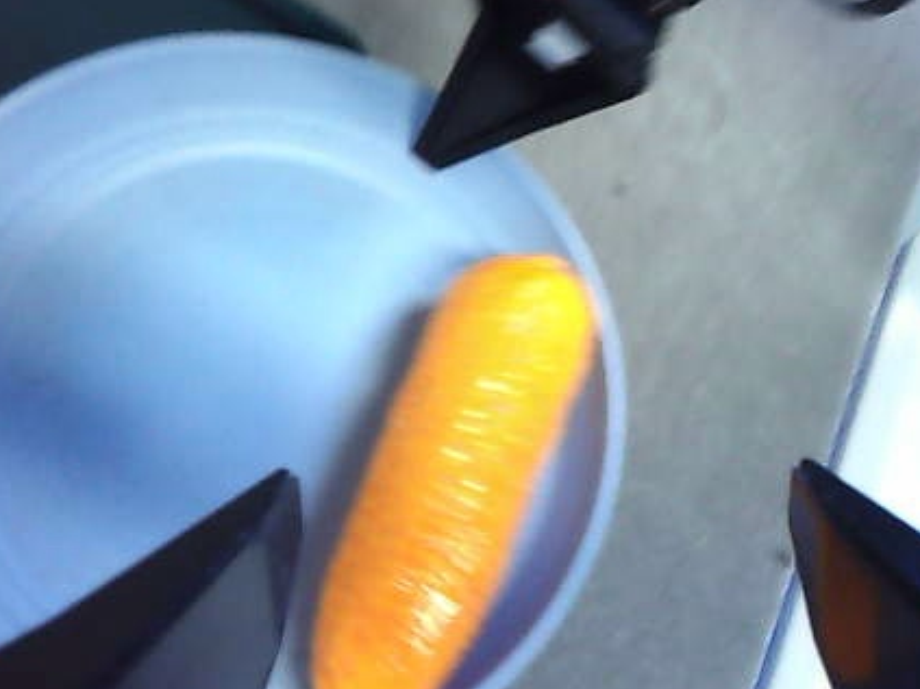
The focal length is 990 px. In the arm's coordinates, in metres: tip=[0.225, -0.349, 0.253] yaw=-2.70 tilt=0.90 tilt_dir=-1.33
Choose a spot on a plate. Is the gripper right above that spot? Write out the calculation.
Plate: pixel (148, 292)
Going straight down, the gripper lands at: (406, 666)
Offset right in the picture ≈ -0.082 m
Offset up in the picture ≈ 0.102 m
Picture right, in the arm's axes = (cos(yaw), sin(yaw)) = (cos(-2.70), sin(-2.70)) = (-0.904, -0.427)
Picture up, in the arm's axes = (-sin(yaw), cos(yaw)) = (0.427, -0.904)
Move = offset right × picture right + offset up × picture up = -0.082 × (-0.904, -0.427) + 0.102 × (0.427, -0.904) = (0.118, -0.057) m
New position = tip + move = (0.225, -0.349) + (0.118, -0.057) = (0.343, -0.406) m
Length of the move = √(0.118² + (-0.057)²) = 0.131 m
Lined up (within 0.02 m)? 0.131 ≥ 0.02, so no
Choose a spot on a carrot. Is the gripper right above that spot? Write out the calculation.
Carrot: pixel (492, 383)
Going straight down, the gripper lands at: (406, 666)
Offset right in the picture ≈ 0.018 m
Offset up in the picture ≈ 0.073 m
Picture right, in the arm's axes = (cos(yaw), sin(yaw)) = (cos(-2.70), sin(-2.70)) = (-0.904, -0.427)
Picture up, in the arm's axes = (-sin(yaw), cos(yaw)) = (0.427, -0.904)
Move = offset right × picture right + offset up × picture up = 0.018 × (-0.904, -0.427) + 0.073 × (0.427, -0.904) = (0.015, -0.074) m
New position = tip + move = (0.225, -0.349) + (0.015, -0.074) = (0.240, -0.423) m
Length of the move = √(0.015² + (-0.074)²) = 0.076 m
Lined up (within 0.02 m)? 0.076 ≥ 0.02, so no
